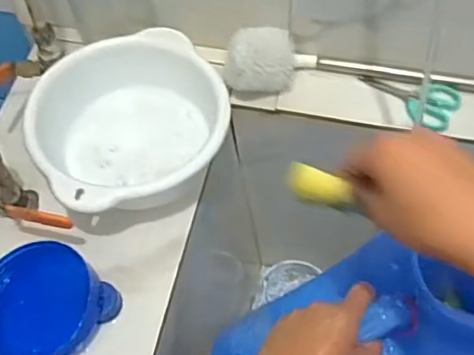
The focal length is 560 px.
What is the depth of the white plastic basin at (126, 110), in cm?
60.3
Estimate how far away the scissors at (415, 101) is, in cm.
67.2
